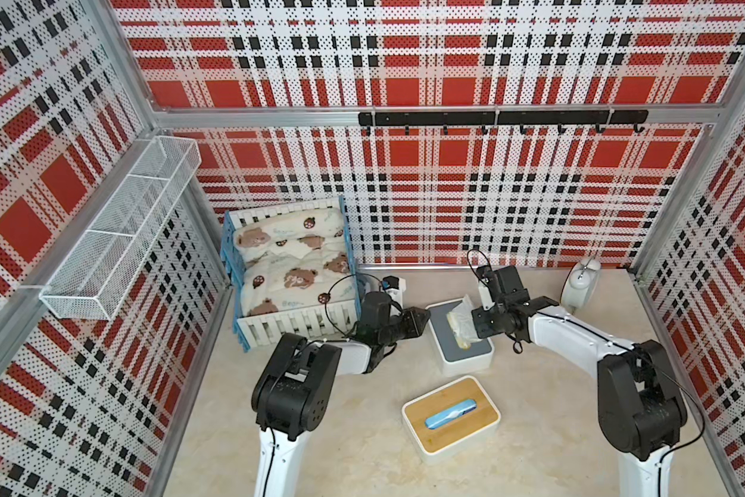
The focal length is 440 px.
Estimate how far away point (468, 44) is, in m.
0.824
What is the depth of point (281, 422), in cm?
61.8
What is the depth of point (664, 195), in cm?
109.0
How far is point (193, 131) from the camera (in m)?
0.961
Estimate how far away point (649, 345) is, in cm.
57.5
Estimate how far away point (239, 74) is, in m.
0.862
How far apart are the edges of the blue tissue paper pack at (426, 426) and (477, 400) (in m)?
0.121
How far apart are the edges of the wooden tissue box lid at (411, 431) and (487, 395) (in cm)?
17.6
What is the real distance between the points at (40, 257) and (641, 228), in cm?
129.4
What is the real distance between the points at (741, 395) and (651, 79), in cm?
67.1
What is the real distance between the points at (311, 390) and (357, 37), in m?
0.655
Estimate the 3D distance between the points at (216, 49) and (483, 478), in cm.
97.8
